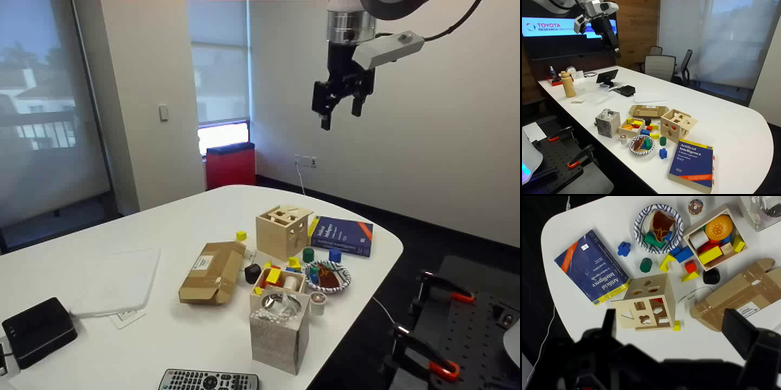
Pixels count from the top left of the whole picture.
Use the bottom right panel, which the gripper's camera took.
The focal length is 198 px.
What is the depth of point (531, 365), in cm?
235.8
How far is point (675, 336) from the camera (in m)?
0.882
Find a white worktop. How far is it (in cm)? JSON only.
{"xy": [578, 309], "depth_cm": 91.6}
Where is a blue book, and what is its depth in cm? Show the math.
Position in the image: (592, 270)
Edges: (572, 244), (614, 295)
Size in pixels = sqrt((614 - 572)^2 + (295 - 244)^2) = 66 px
Physical size: about 23.6 cm
Depth = focal length * physical size / size in pixels = 198 * 23.6 / 66 = 70.8 cm
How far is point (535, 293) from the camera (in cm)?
190.6
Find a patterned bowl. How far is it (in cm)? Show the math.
Position in the image: (639, 231)
Edges: (634, 230), (683, 227)
Size in pixels = sqrt((683 - 634)^2 + (230 - 227)^2) = 49 px
Physical size: about 15.3 cm
Depth = focal length * physical size / size in pixels = 198 * 15.3 / 49 = 61.8 cm
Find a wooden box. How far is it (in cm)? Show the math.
Position in the image: (649, 309)
Edges: (639, 277), (649, 330)
Size in pixels = sqrt((649 - 639)^2 + (330 - 277)^2) = 54 px
Physical size: about 19.1 cm
Depth = focal length * physical size / size in pixels = 198 * 19.1 / 54 = 70.0 cm
